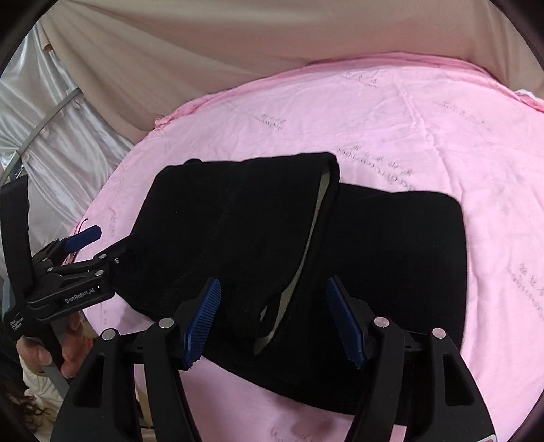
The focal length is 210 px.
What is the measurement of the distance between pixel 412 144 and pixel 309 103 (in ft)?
0.717

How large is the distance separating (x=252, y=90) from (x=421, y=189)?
0.522 meters

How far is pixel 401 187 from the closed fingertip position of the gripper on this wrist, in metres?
0.153

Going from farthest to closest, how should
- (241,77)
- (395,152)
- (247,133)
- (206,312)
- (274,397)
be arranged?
(241,77), (247,133), (395,152), (274,397), (206,312)

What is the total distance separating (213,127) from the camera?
45.1 cm

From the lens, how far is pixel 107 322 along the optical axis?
222mm

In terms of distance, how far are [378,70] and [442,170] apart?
0.331 m

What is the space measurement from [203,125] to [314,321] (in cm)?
53.8

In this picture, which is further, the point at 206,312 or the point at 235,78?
the point at 235,78

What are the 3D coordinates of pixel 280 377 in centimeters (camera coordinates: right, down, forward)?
(0.5, 10.6, 11.6)

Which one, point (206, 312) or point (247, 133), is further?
point (247, 133)

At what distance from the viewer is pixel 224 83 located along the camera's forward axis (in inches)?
20.27

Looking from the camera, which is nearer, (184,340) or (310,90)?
(184,340)

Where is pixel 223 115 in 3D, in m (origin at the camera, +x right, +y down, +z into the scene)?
(-0.127, -0.283, 0.476)

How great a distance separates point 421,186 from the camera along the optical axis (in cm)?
16.6

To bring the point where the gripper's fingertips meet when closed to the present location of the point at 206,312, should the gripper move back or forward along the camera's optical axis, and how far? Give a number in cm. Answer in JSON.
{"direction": "back", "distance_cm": 3.7}

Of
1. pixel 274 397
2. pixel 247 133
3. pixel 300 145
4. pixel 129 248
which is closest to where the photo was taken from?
pixel 274 397

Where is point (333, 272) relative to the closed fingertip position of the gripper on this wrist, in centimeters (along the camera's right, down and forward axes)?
(4.2, -0.3, 1.4)

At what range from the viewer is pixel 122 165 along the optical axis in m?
0.691

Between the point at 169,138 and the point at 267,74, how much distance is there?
37.2cm

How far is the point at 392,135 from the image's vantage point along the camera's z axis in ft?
0.714

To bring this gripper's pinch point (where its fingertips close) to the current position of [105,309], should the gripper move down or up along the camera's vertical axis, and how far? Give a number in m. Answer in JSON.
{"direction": "down", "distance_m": 0.102}

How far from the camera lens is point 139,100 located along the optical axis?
59.0cm

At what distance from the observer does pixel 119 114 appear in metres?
0.612

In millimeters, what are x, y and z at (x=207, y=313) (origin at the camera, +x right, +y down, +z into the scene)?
(-32, 44, 94)

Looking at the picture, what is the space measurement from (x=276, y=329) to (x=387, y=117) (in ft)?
0.996

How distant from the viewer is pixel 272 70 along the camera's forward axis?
17.50 inches
